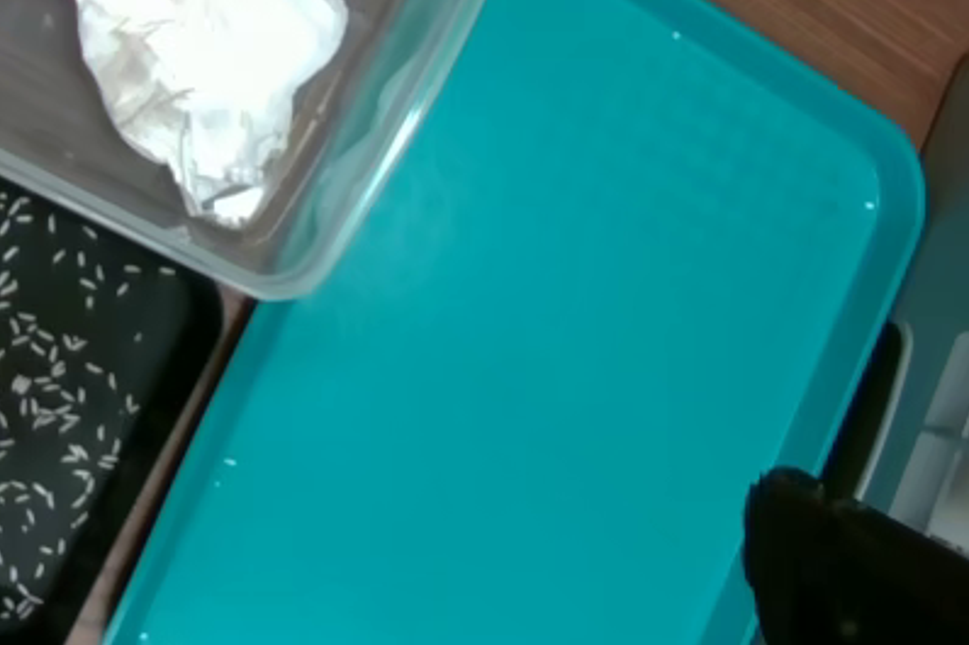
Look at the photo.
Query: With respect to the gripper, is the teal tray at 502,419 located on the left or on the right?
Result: right
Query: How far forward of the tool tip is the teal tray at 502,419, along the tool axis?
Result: 8.9 inches
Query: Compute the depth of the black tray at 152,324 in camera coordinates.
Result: 13.2 inches
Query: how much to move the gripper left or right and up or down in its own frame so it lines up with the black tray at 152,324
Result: left 3.7 inches, down 4.6 inches
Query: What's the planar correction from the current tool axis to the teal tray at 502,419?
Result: right 2.4 inches, down 7.1 inches
